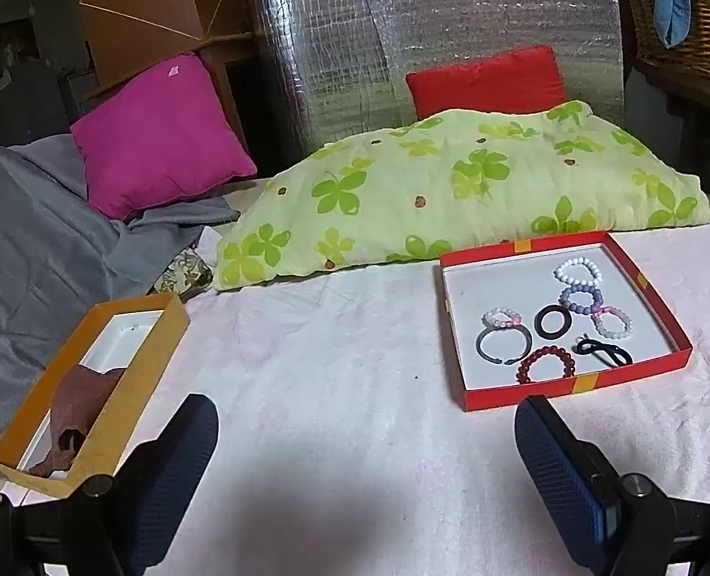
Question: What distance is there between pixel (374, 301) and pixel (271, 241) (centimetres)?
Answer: Roughly 21.7 cm.

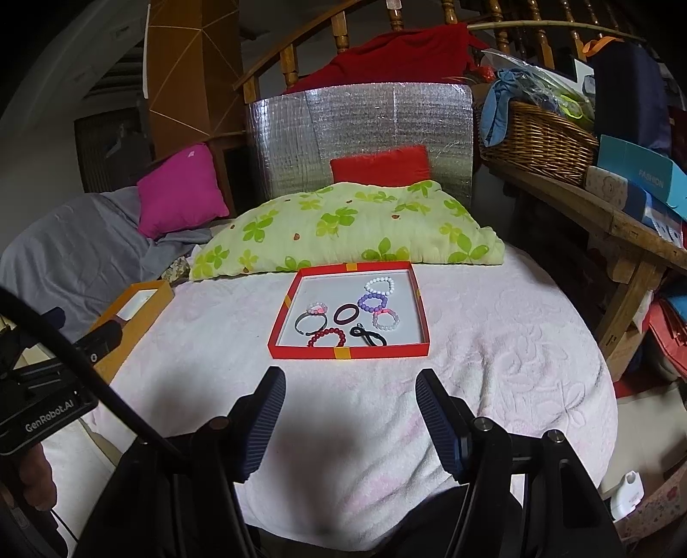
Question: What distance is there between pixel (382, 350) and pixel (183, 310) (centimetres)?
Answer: Roughly 52.8 cm.

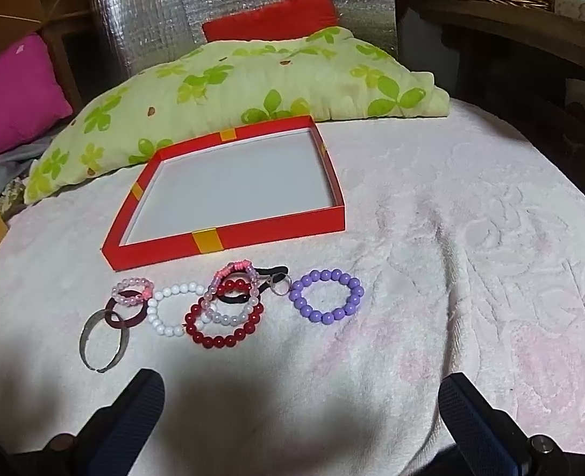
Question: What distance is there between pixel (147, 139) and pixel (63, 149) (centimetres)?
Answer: Roughly 23.8 cm.

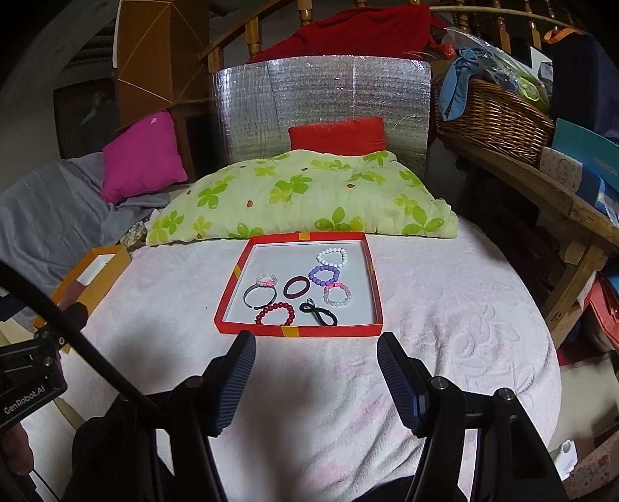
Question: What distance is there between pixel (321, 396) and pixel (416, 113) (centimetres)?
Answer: Roughly 108.3 cm.

